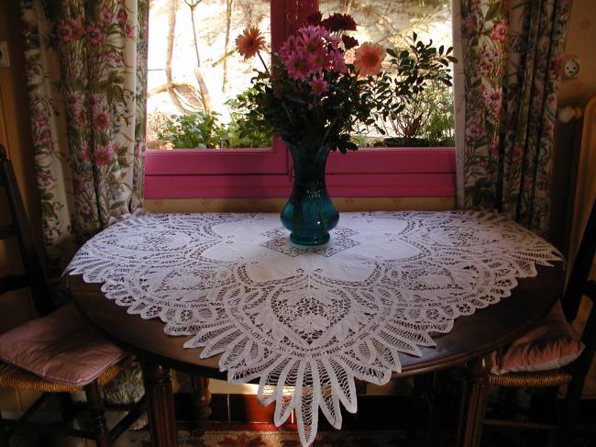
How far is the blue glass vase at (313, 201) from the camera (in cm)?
128.6
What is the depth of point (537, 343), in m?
1.166
